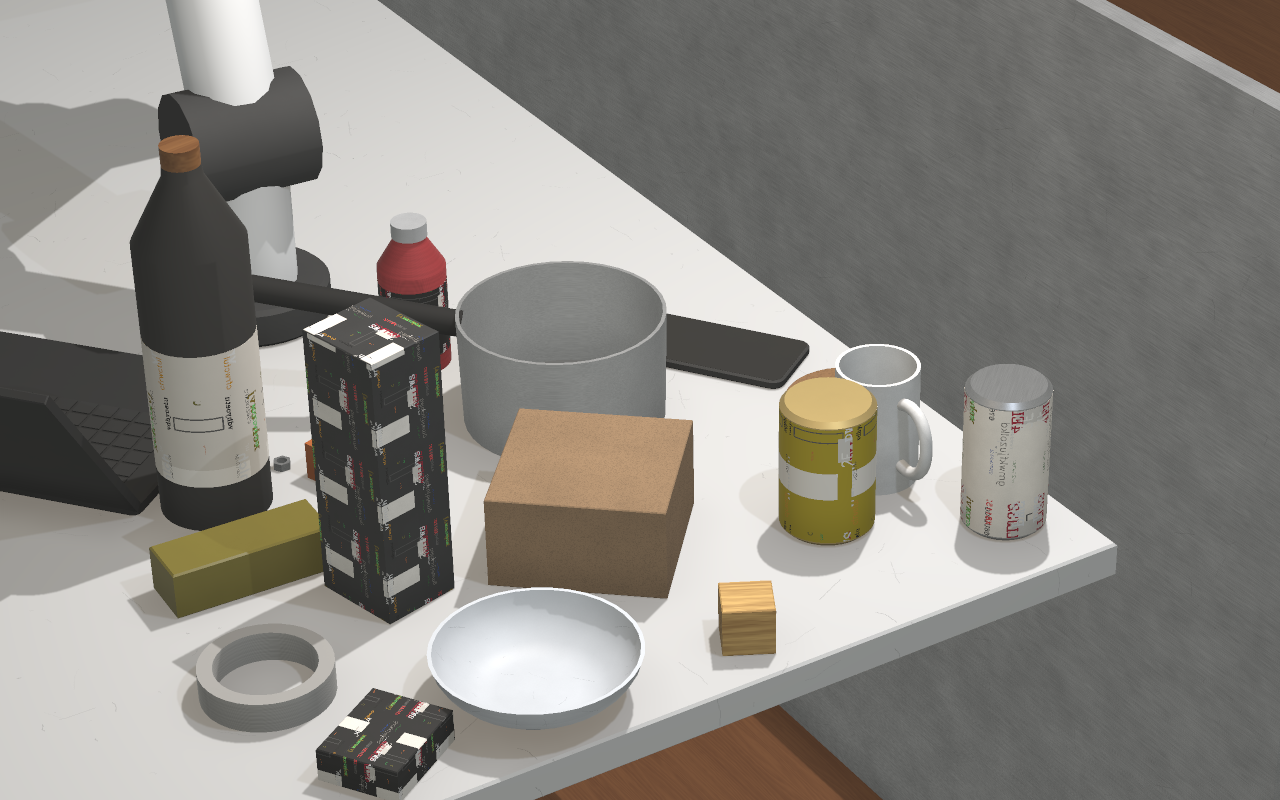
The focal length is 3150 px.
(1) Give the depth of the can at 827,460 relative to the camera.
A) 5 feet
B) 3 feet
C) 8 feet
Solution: C
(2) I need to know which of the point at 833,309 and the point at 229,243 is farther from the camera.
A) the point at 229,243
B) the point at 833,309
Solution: B
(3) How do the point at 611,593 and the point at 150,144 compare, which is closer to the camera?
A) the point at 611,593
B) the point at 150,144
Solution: A
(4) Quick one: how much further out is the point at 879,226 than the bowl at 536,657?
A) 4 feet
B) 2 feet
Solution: B
